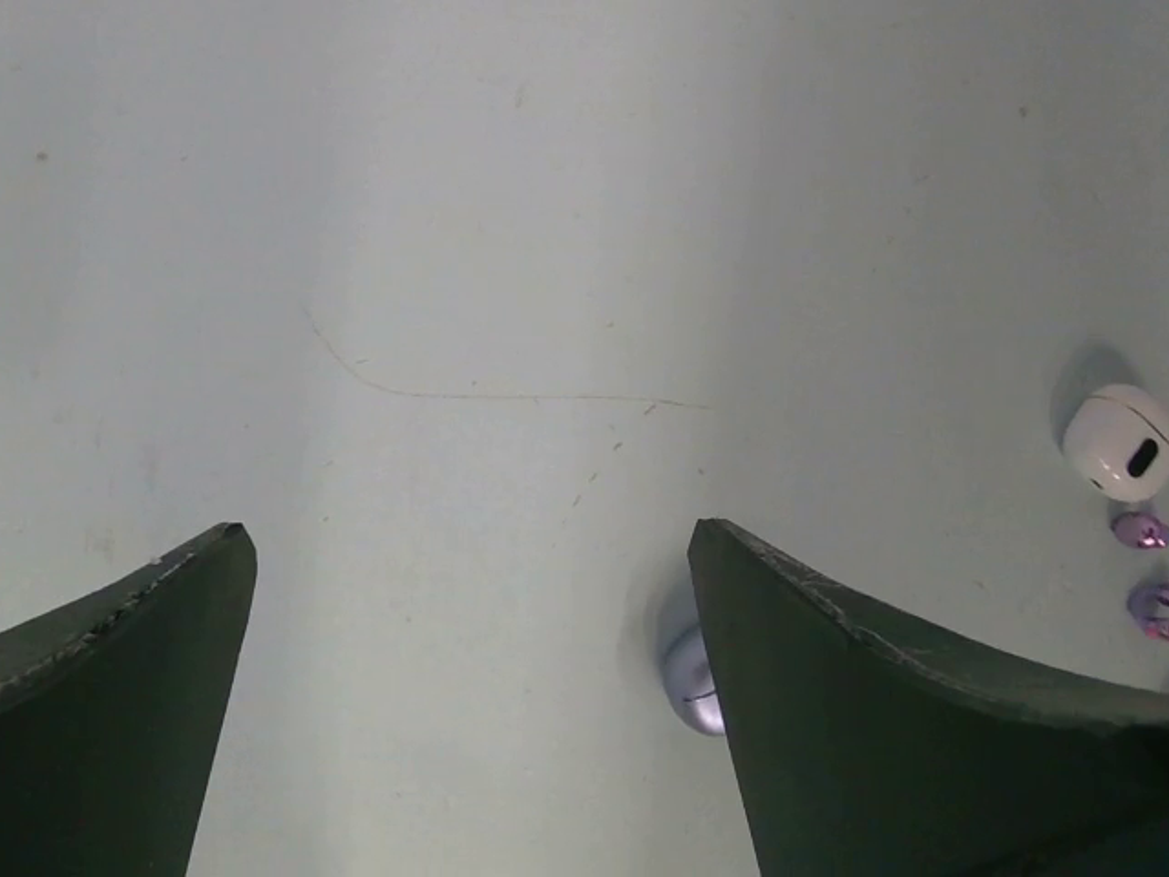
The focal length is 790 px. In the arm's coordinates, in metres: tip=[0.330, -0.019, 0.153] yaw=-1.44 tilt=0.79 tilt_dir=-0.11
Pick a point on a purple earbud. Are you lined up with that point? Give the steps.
Purple earbud: pixel (1142, 530)
Spot straight below the gripper: (380, 451)
Offset right in the picture ≈ 0.363 m
Offset up in the picture ≈ -0.050 m
Picture right, in the arm's axes = (cos(yaw), sin(yaw)) = (cos(-1.44), sin(-1.44)) = (0.130, -0.991)
Picture up, in the arm's axes = (-sin(yaw), cos(yaw)) = (0.991, 0.130)
Move = offset right × picture right + offset up × picture up = 0.363 × (0.130, -0.991) + (-0.050) × (0.991, 0.130) = (-0.002, -0.366) m
Goal = tip + move = (0.330, -0.019) + (-0.002, -0.366) = (0.328, -0.385) m
Length of the move = √((-0.002)² + (-0.366)²) = 0.366 m
Lined up (within 0.02 m)? 0.366 ≥ 0.02, so no
